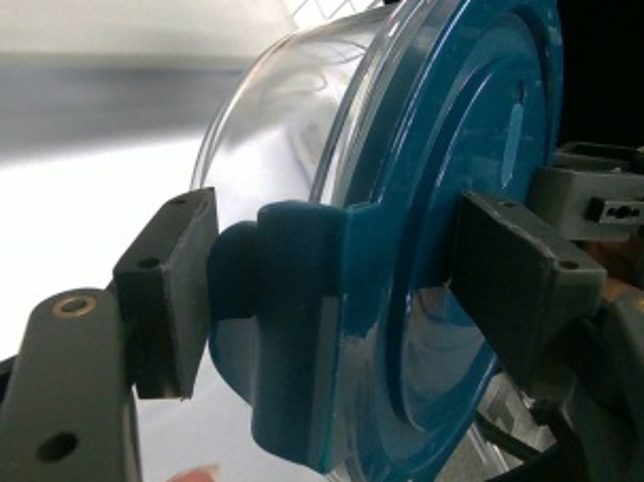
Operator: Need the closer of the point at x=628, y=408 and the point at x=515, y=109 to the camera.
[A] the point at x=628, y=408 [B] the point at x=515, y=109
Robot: A
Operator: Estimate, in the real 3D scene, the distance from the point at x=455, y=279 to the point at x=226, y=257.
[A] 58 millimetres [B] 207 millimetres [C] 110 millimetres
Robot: A
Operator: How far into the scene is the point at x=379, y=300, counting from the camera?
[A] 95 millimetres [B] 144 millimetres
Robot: A
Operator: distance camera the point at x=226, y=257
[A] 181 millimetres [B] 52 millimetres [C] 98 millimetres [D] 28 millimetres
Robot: C
